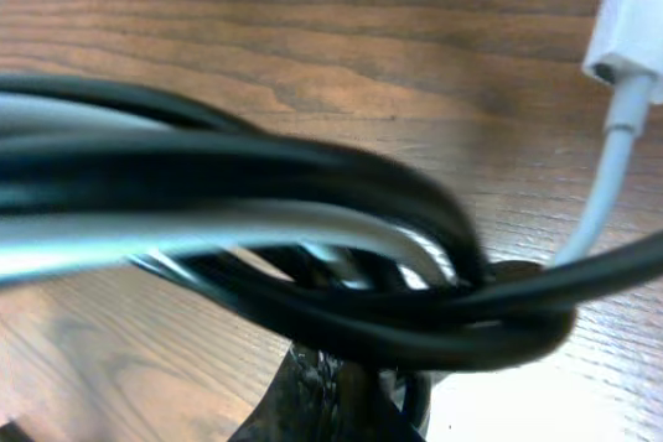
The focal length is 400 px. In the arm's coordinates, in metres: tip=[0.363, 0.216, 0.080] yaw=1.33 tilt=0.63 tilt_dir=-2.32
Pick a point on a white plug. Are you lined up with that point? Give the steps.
White plug: pixel (654, 41)
Spot straight below the gripper: (427, 277)
Error right in the image ≈ 0.064 m
Error up in the image ≈ 0.080 m
Image right, in the arm's axes = (cos(yaw), sin(yaw)) = (cos(1.33), sin(1.33)) = (0.238, 0.971)
Image up, in the arm's axes = (-sin(yaw), cos(yaw)) = (-0.971, 0.238)
Move = error right × image right + error up × image up = 0.064 × (0.238, 0.971) + 0.080 × (-0.971, 0.238) = (-0.062, 0.081) m
New position = tip + move = (0.363, 0.216) + (-0.062, 0.081) = (0.301, 0.297) m
Distance to move = √((-0.062)² + 0.081²) = 0.102 m
Lined up (within 0.02 m)? 0.102 ≥ 0.02, so no
